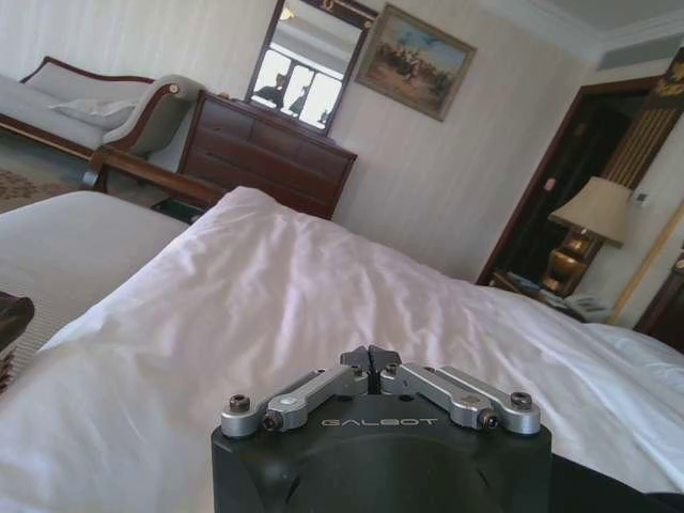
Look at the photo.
Input: What distance is point (182,453) from the camera at? Tell me briefly.
Output: The camera is 0.41 metres from point (182,453).
Input: what is distance of point (635,236) to the camera
Tell me briefly.
Output: Roughly 2.44 metres from the viewpoint.
Input: Depth comparison between point (284,238) and point (204,327): which is farther? Tell me briefly.
Output: Point (284,238).
Input: Under 0.89 metres from the camera, point (469,305)? Write 1 for yes and 0 for no.
Output: 0
Input: Camera-to-point (81,88) range? Tell me briefly.
Output: Roughly 3.00 metres from the viewpoint.
Input: What is the direct line distance between point (182,453) and point (635,236)? Tell me briefly.
Output: I get 2.78 metres.
Input: So how far is point (78,47) from point (469,305)? Tell me briefly.
Output: It's about 3.36 metres.
Input: camera to point (78,47) distance pls
Tell me briefly.
Output: 3.09 metres, roughly.
